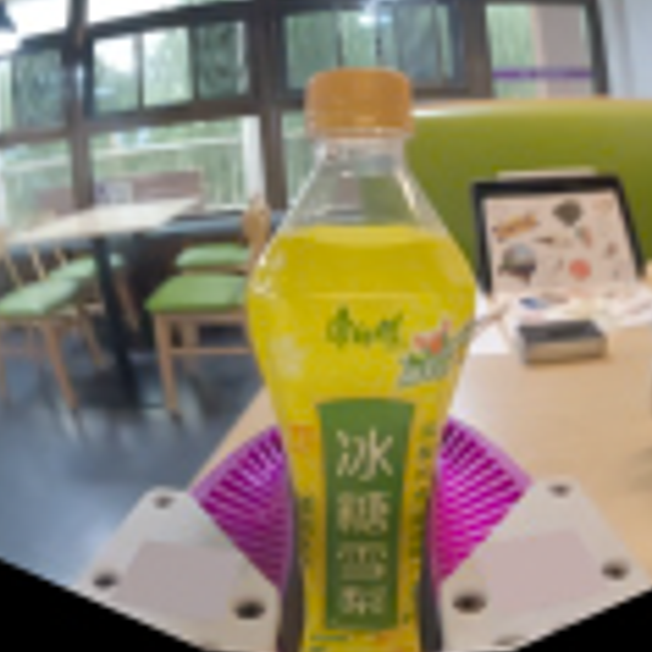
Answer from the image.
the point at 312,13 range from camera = 263.5 cm
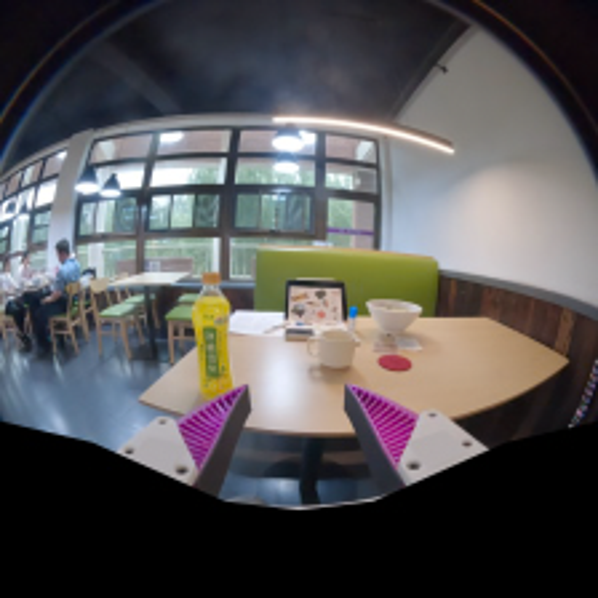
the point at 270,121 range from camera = 279.1 cm
